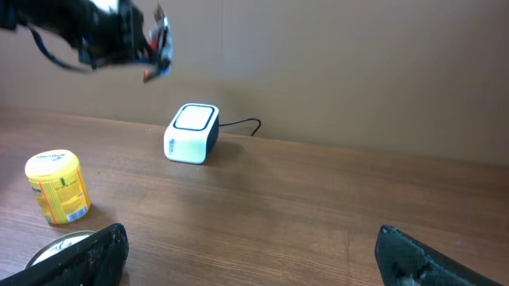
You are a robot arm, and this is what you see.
The TCP must translate sideways to align with the white barcode scanner, by 0.12 meters left.
To line the gripper up with the small yellow can, it needs to move 0.26 meters left.
Seen from the camera, the white barcode scanner lies at a depth of 0.51 meters.
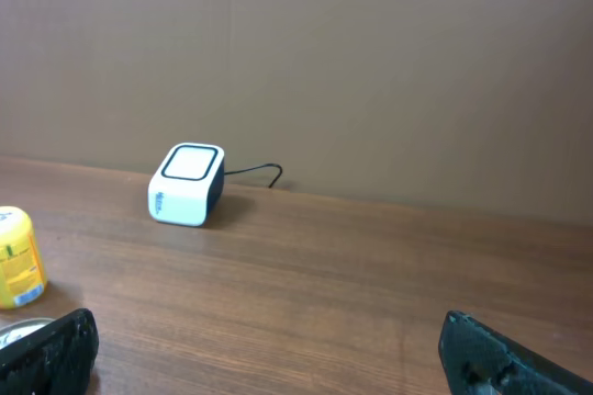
The TCP must translate sideways to align with the white barcode scanner, by 0.12 meters left.
Seen from the camera, the white barcode scanner lies at a depth of 0.50 meters.
